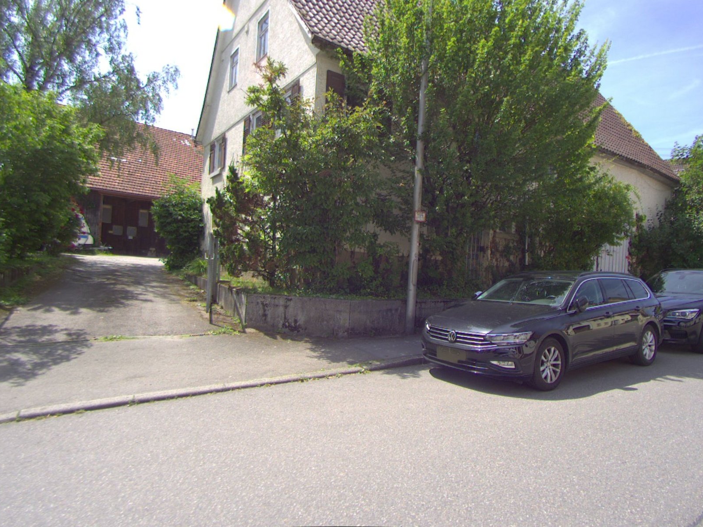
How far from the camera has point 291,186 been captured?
7832 mm

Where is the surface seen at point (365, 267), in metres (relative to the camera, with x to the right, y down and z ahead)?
(0.28, 0.07, 8.56)

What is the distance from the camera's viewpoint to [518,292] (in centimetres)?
766

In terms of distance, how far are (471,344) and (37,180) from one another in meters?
11.1

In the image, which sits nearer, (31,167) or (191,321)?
(191,321)

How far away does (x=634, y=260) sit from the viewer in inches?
720

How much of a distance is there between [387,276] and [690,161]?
1839cm

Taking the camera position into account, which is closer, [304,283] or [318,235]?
[318,235]

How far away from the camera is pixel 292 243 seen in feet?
26.8

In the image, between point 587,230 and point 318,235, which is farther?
point 587,230

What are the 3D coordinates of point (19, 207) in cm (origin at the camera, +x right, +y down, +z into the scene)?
(-810, -130, 1039)

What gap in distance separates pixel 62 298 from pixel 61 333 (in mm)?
2750

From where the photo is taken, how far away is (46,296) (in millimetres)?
9273

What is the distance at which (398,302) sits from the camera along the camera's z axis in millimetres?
8541

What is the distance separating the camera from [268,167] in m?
7.53

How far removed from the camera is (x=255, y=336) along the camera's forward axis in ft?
24.9

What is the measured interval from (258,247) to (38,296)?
5158 millimetres

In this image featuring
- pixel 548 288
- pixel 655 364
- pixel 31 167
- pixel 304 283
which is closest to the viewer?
pixel 655 364

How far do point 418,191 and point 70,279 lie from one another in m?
9.89

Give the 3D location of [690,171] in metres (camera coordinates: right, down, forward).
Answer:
(14.48, -3.78, 18.77)

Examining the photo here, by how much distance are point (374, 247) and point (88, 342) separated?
511 centimetres

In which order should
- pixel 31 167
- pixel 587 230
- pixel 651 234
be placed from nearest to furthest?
1. pixel 31 167
2. pixel 587 230
3. pixel 651 234

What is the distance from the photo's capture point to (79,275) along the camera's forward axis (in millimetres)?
12607
